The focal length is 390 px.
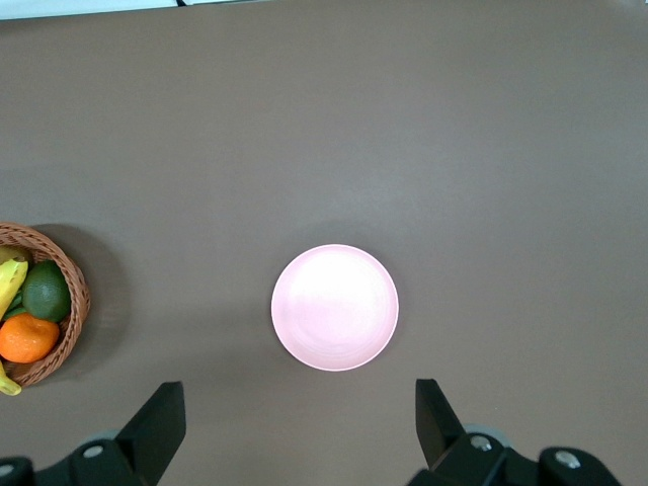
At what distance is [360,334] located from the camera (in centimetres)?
62.0

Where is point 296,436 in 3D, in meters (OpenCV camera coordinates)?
(-0.049, 0.311, 0.630)

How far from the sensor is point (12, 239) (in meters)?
0.57

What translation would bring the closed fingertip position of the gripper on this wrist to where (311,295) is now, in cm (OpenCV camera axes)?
(-1.3, 2.0, 45.6)

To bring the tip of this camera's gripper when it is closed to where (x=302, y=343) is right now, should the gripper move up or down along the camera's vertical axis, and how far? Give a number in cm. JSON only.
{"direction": "down", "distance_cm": 9.6}

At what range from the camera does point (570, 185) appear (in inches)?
24.79

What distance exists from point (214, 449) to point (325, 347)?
0.25 meters

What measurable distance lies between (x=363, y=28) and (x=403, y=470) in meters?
0.72

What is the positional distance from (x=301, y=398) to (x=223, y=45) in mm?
581

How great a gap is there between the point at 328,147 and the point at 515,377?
18.89 inches

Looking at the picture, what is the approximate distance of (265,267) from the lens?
626 millimetres

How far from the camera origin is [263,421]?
2.064 ft

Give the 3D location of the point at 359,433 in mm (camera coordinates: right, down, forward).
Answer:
(54, 306, 631)

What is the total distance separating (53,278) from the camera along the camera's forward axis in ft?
1.83

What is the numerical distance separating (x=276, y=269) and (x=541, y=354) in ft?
1.48

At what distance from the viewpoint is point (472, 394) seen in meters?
0.63

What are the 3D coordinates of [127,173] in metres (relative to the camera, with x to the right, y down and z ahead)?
(-0.319, -0.114, 0.623)

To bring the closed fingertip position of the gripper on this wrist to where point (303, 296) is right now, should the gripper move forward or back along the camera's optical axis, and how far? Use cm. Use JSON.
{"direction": "forward", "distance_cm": 45.5}

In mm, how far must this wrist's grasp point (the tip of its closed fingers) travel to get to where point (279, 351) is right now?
482

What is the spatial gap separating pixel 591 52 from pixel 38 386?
104.3cm

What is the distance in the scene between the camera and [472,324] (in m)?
0.63

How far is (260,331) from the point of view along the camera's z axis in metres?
0.63
